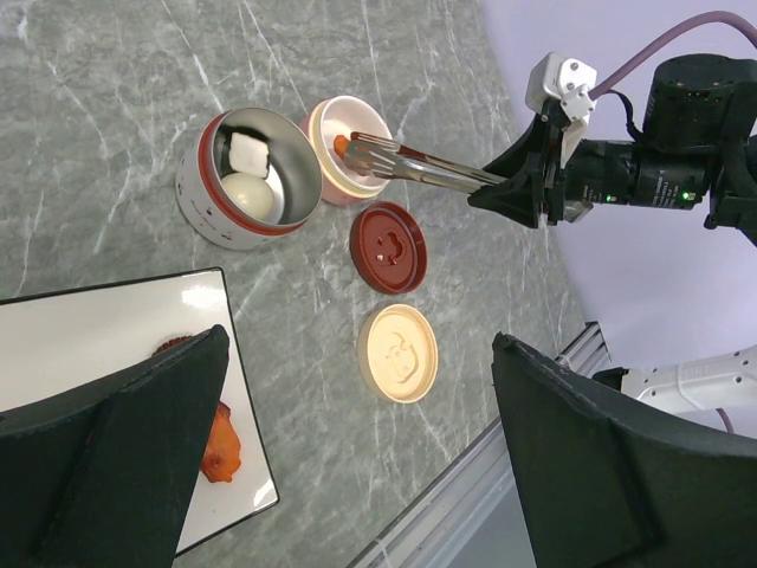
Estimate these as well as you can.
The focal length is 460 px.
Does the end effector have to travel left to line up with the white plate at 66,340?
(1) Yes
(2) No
(1)

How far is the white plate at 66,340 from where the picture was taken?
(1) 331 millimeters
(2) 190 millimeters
(1)

